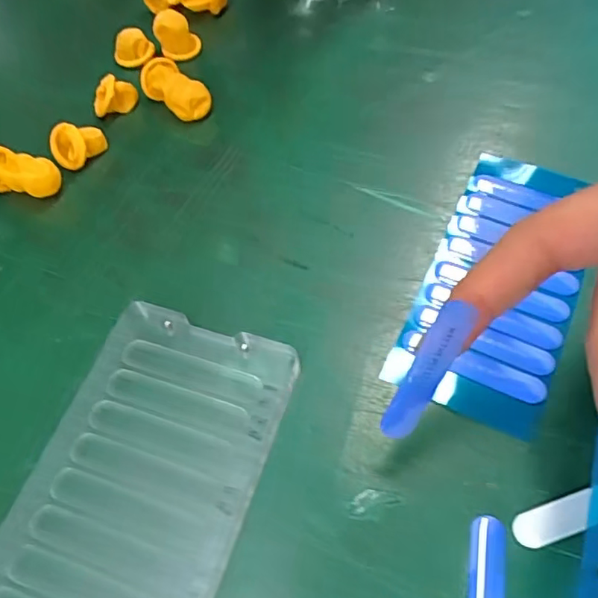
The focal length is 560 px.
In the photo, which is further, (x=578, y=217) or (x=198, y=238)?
(x=198, y=238)

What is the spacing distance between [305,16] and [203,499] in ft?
0.856

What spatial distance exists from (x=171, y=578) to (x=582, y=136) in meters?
0.250

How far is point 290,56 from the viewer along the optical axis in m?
0.296

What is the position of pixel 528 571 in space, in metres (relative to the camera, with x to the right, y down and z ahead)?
(0.069, 0.083, 0.168)

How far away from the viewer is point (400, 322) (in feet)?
0.691

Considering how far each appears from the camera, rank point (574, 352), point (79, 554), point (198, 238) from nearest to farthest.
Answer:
point (79, 554) < point (574, 352) < point (198, 238)

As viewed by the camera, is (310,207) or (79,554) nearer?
(79,554)

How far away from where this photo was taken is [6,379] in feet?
0.686

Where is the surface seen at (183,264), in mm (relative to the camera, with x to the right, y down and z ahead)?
(-48, -14, 230)

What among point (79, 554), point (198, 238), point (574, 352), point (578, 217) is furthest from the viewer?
point (198, 238)

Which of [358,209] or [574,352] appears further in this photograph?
[358,209]

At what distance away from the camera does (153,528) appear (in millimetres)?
170

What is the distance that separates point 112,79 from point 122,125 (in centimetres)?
2.2

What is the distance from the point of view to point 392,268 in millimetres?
224

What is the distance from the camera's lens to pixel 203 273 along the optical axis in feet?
0.747

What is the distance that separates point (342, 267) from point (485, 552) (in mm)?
114

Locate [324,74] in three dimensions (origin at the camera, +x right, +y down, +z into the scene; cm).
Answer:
(1.3, -11.6, 28.6)

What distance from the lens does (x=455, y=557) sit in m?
0.172

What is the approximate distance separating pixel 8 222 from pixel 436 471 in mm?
206

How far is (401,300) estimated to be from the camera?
8.53 inches

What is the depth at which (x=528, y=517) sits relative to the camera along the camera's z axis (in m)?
0.175

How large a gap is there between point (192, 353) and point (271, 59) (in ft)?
0.583
